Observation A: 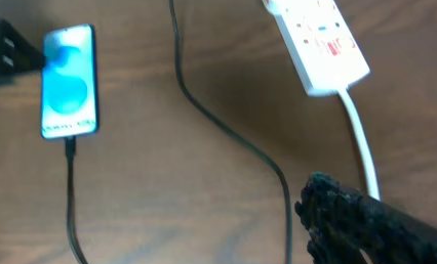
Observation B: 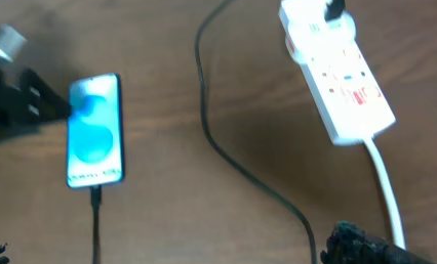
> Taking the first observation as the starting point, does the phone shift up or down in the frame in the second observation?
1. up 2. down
2
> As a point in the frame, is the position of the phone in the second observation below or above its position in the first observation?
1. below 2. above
1
